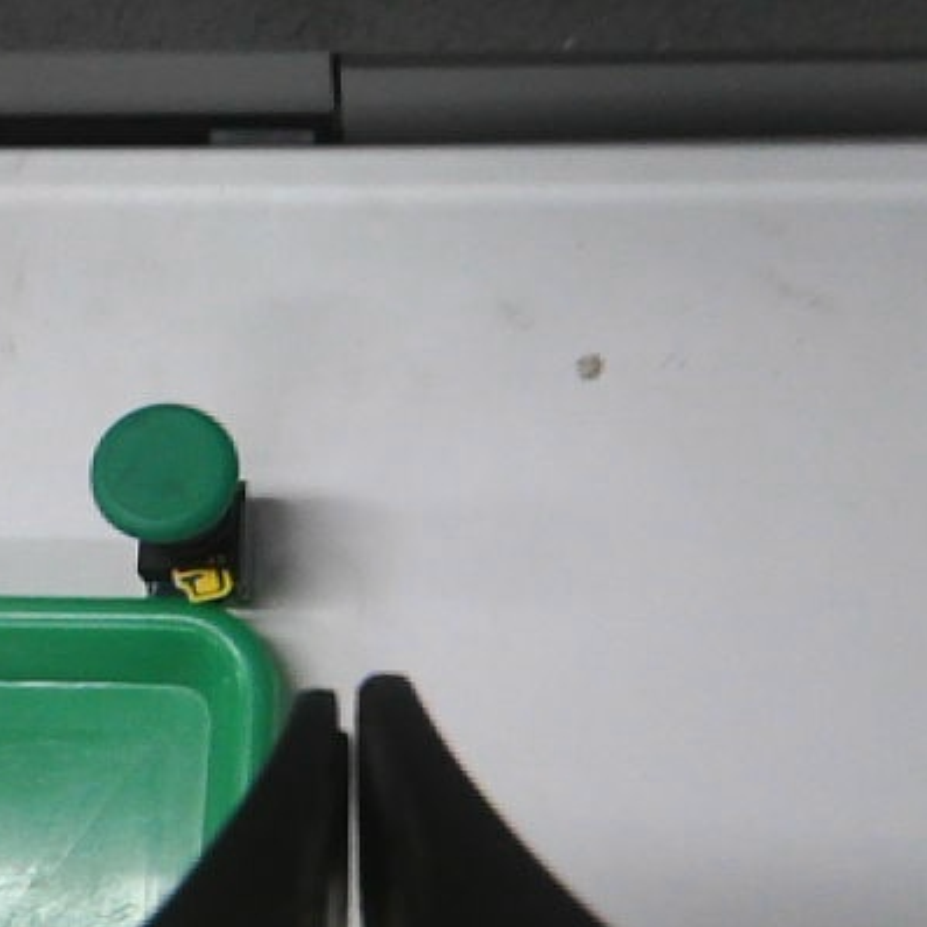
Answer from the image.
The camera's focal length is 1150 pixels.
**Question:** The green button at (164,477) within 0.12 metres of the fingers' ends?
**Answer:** no

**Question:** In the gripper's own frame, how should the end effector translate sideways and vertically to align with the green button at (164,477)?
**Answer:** left: 0.049 metres, down: 0.037 metres

